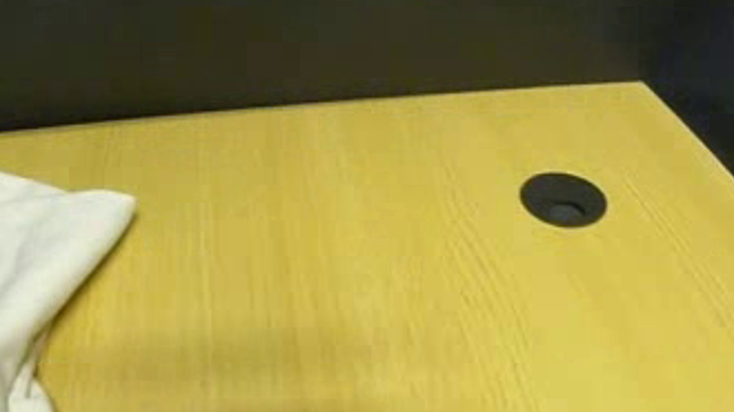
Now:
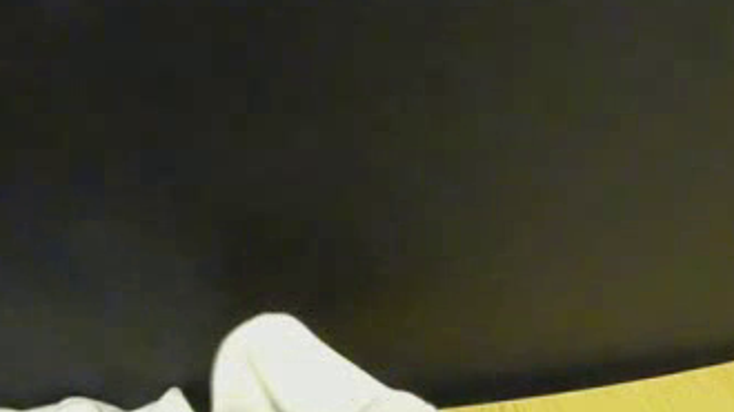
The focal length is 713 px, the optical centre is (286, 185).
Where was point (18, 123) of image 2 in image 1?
out of view
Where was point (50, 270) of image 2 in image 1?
out of view
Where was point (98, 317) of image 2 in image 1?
out of view
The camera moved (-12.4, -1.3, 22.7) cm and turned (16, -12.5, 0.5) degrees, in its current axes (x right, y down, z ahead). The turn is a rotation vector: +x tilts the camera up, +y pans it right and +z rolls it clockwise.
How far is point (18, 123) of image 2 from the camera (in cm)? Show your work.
Match in image 1: out of view, so can't triangulate
Depth ≈ 20.1 cm
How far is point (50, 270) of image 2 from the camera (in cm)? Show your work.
Match in image 1: out of view, so can't triangulate
Depth ≈ 24.7 cm
